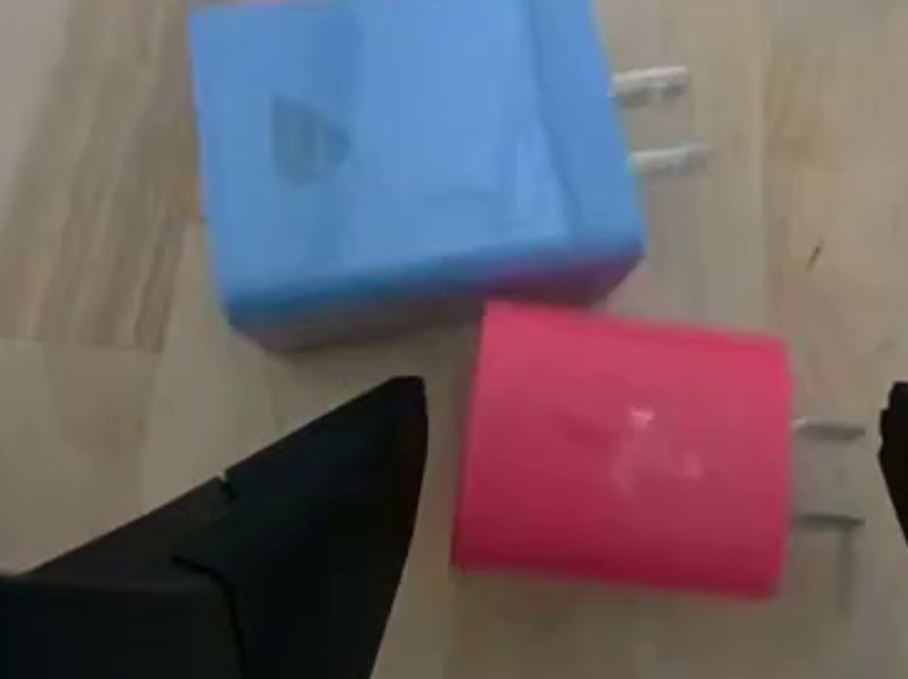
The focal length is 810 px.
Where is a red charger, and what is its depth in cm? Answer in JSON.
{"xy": [625, 448], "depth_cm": 9.3}
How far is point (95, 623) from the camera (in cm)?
4.5
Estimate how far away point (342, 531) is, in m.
0.078
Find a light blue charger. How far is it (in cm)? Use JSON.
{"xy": [414, 147], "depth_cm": 10.4}
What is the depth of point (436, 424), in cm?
12.4
